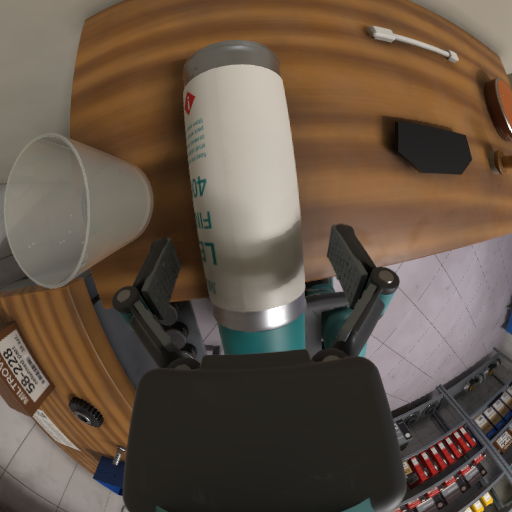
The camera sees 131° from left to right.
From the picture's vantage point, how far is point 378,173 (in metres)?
0.17

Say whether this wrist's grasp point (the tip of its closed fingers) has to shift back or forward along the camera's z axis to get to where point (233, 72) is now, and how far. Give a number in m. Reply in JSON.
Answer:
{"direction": "back", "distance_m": 0.049}

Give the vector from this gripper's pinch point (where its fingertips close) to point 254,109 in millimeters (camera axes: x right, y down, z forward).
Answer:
(2, -67, -41)

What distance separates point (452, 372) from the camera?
5.092 feet

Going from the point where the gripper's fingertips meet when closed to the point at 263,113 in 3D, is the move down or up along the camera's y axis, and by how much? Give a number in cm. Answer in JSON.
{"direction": "up", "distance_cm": 6.6}

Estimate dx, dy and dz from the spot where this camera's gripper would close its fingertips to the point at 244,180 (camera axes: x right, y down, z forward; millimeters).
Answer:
(-3, -30, -34)

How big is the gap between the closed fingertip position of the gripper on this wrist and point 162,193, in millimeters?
89

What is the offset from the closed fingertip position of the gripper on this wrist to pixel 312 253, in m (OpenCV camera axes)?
(0.049, 0.004, 0.045)

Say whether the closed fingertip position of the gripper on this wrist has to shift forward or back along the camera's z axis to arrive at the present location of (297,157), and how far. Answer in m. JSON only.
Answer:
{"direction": "forward", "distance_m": 0.025}

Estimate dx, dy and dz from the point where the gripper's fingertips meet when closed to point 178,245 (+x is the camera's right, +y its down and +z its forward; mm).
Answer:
(-61, -2, 38)

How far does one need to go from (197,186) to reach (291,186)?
0.05 metres

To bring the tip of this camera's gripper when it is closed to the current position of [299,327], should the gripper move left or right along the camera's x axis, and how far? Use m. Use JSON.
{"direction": "right", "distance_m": 0.031}

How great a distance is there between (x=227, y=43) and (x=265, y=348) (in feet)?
0.59

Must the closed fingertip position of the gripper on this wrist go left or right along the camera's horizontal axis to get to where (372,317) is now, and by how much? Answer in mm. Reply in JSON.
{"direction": "right", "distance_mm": 52}

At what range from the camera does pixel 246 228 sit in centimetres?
10.9

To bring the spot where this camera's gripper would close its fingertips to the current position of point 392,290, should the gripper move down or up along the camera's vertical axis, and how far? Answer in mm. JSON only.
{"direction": "down", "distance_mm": 22}

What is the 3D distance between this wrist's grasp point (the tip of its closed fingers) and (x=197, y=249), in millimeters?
60

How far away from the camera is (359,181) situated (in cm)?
16.8

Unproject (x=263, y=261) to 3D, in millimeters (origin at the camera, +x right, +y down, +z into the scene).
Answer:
(4, 3, 113)

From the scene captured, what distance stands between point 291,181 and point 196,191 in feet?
0.17
